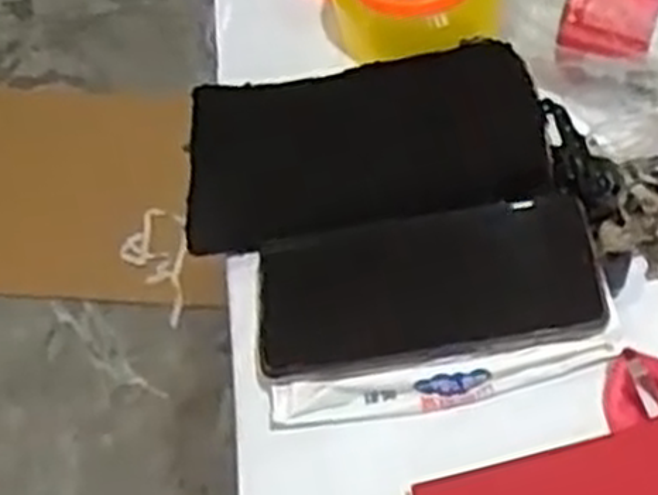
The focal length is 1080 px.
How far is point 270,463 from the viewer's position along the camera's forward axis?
20.85 inches

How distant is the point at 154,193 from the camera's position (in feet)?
5.58

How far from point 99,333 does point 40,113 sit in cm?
44.2

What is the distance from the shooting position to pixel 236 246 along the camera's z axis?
0.58m

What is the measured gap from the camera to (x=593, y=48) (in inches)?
22.91

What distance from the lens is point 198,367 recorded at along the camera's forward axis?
1.49 metres

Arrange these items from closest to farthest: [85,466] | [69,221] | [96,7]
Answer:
[85,466] < [69,221] < [96,7]

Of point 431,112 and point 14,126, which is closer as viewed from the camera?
point 431,112

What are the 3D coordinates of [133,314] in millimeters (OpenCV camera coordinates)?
(-264, 88, 1557)

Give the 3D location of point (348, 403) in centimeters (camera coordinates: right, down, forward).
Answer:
(1.0, 7.3, 53.1)

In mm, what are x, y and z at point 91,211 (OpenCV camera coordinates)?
(-363, -60, 1738)

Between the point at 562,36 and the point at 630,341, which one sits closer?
the point at 630,341

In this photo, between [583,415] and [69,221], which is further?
[69,221]

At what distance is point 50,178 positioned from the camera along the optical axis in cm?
177.0

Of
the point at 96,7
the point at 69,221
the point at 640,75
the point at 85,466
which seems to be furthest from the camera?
the point at 96,7

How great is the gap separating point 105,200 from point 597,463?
1354 millimetres

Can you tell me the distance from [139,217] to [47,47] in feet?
1.21

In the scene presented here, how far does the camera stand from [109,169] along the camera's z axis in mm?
1746

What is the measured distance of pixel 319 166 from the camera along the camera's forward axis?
59.3 centimetres

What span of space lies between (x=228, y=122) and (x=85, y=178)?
1.17 meters

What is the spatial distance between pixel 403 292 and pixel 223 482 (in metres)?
0.85

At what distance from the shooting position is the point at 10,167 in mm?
1787

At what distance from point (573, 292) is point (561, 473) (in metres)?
0.14
